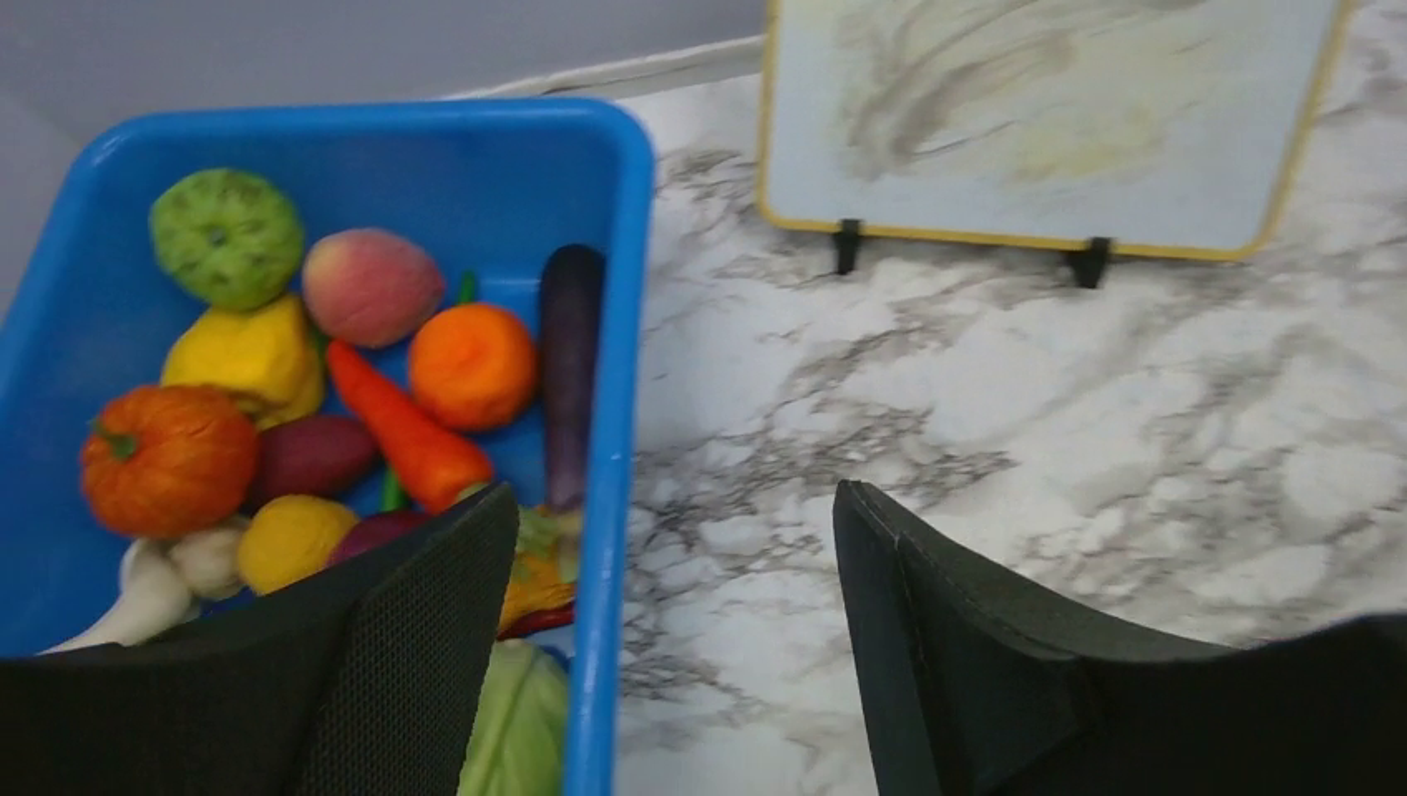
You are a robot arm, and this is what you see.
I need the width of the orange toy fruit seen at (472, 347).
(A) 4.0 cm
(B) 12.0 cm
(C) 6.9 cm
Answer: C
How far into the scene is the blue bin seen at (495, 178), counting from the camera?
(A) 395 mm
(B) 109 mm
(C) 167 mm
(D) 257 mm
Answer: A
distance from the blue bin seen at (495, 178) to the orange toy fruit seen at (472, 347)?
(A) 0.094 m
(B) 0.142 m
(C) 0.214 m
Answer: A
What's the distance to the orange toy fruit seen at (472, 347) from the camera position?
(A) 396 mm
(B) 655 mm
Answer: A
